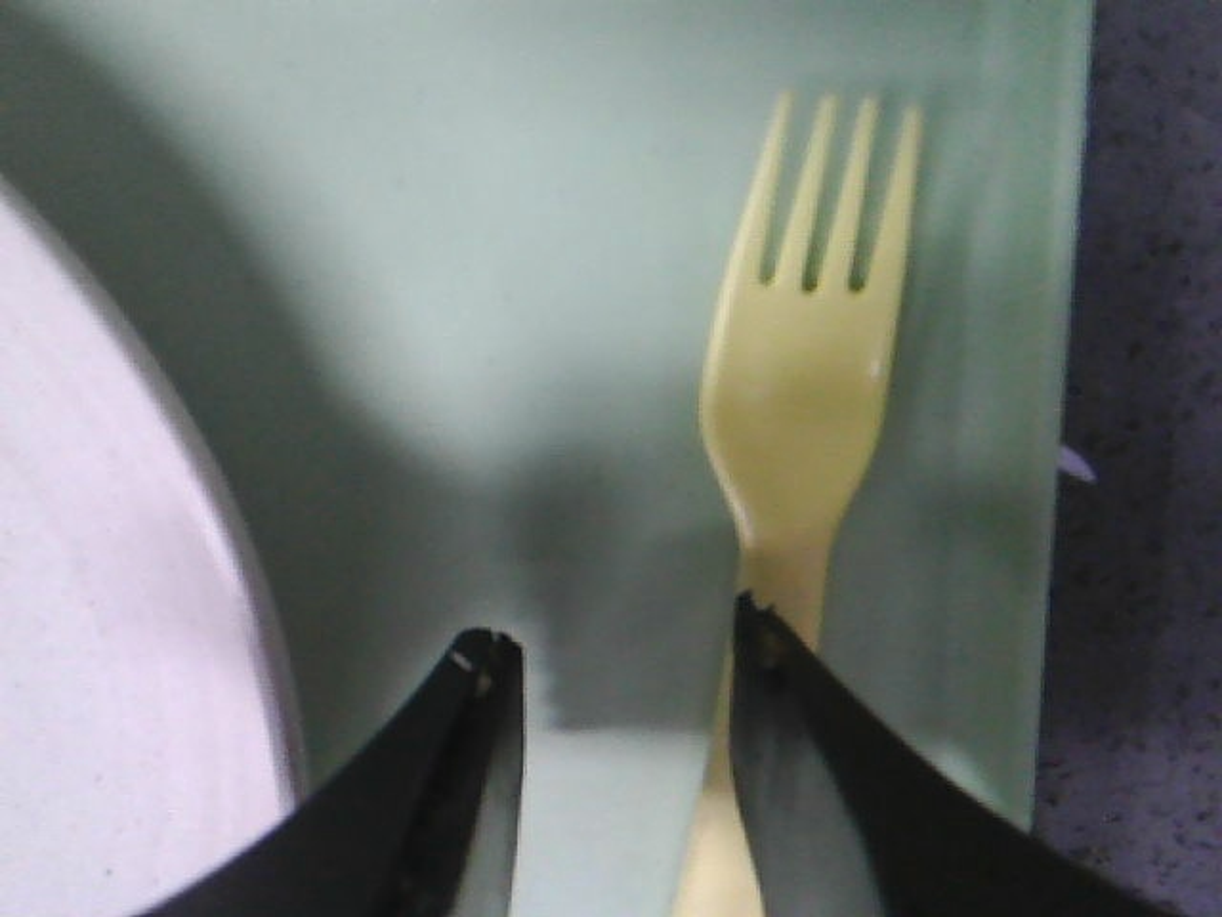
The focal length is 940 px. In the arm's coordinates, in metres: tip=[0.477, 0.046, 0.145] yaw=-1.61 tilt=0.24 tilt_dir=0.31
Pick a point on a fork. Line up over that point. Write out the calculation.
Fork: at (795, 381)
Spot straight below the gripper: (640, 630)
Gap right in the picture ≈ 0.022 m
Gap up in the picture ≈ 0.037 m
Picture right, in the arm's axes = (cos(yaw), sin(yaw)) = (cos(-1.61), sin(-1.61)) = (-0.039, -0.999)
Picture up, in the arm's axes = (-sin(yaw), cos(yaw)) = (0.999, -0.039)
Move = gap right × picture right + gap up × picture up = 0.022 × (-0.039, -0.999) + 0.037 × (0.999, -0.039) = (0.036, -0.023) m
Goal = tip + move = (0.477, 0.046) + (0.036, -0.023) = (0.513, 0.023) m
Length of the move = √(0.036² + (-0.023)²) = 0.043 m
Lined up before moving (within 0.02 m)? 0.043 ≥ 0.02, so no
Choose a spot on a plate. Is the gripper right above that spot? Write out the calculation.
Plate: at (146, 711)
Spot straight below the gripper: (640, 630)
Gap right in the picture ≈ -0.075 m
Gap up in the picture ≈ -0.012 m
Picture right, in the arm's axes = (cos(yaw), sin(yaw)) = (cos(-1.61), sin(-1.61)) = (-0.039, -0.999)
Picture up, in the arm's axes = (-sin(yaw), cos(yaw)) = (0.999, -0.039)
Move = gap right × picture right + gap up × picture up = -0.075 × (-0.039, -0.999) + (-0.012) × (0.999, -0.039) = (-0.009, 0.075) m
Goal = tip + move = (0.477, 0.046) + (-0.009, 0.075) = (0.468, 0.121) m
Length of the move = √((-0.009)² + 0.075²) = 0.076 m
Lined up (within 0.02 m)? 0.076 ≥ 0.02, so no
